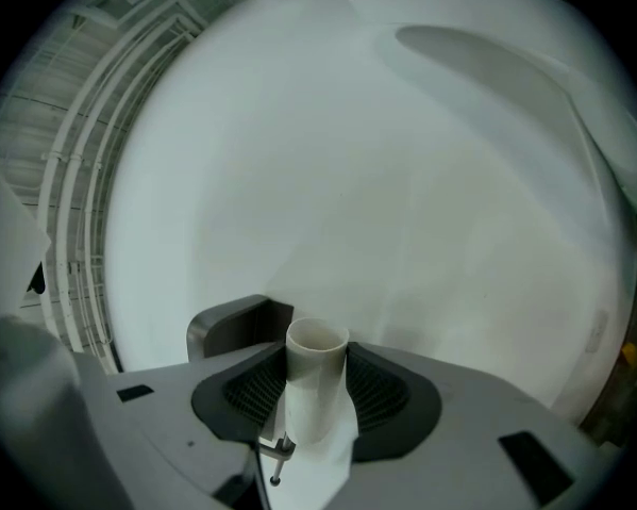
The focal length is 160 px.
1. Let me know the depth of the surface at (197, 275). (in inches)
approx. 7.8 inches
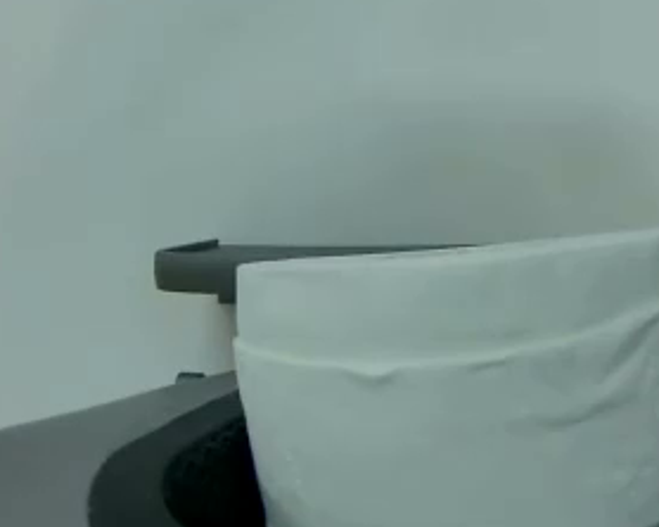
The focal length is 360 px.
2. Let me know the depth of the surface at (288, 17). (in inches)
approx. 10.3 inches
